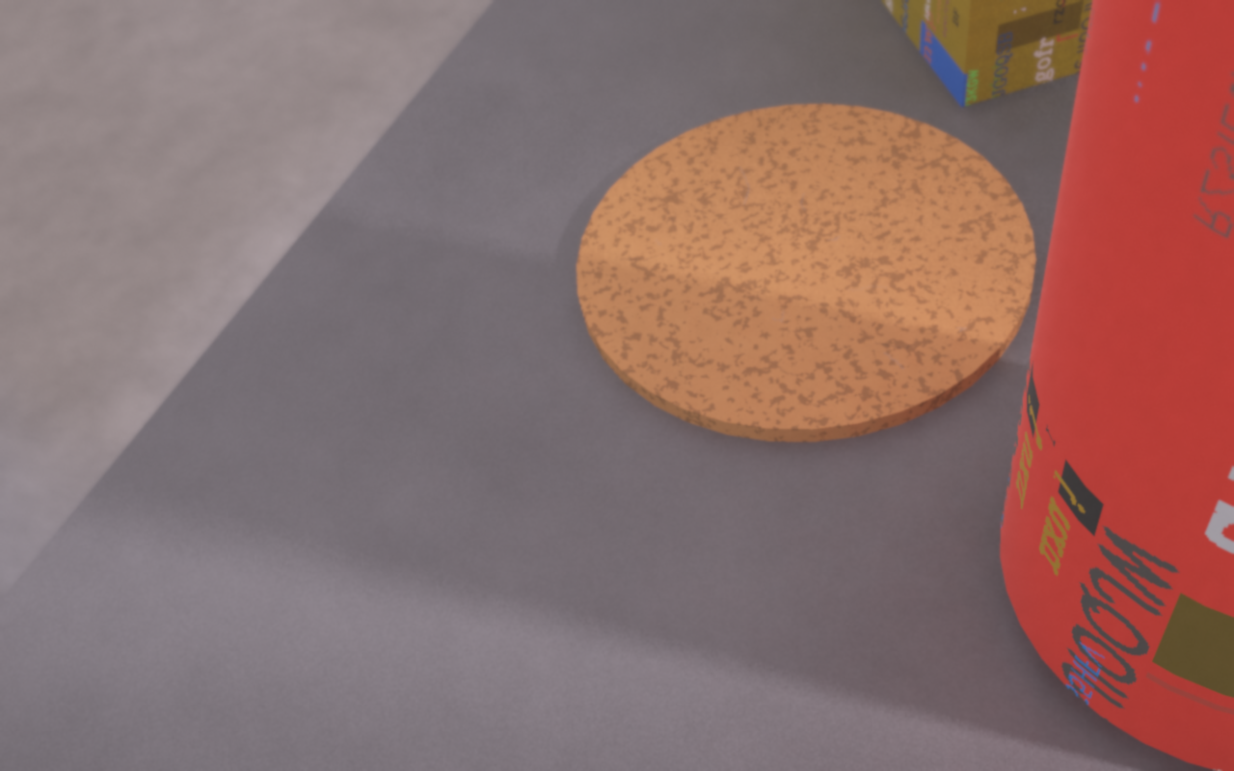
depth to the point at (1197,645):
15.5 cm
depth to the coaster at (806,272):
25.1 cm
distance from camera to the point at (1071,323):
14.5 cm
